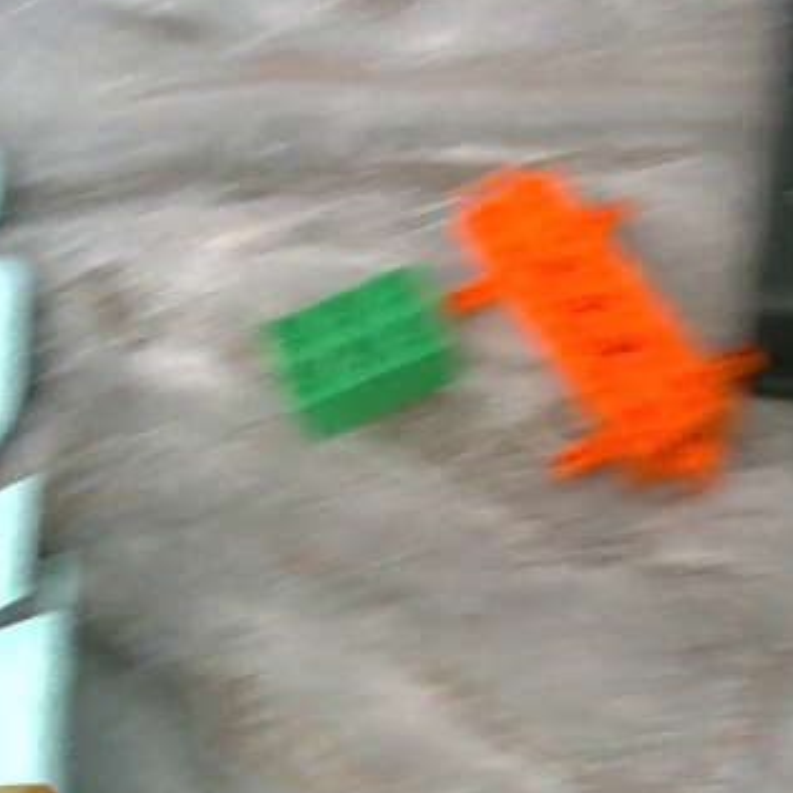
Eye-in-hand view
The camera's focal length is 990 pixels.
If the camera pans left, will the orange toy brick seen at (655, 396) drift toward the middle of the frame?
no
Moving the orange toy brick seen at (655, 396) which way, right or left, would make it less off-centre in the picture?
left
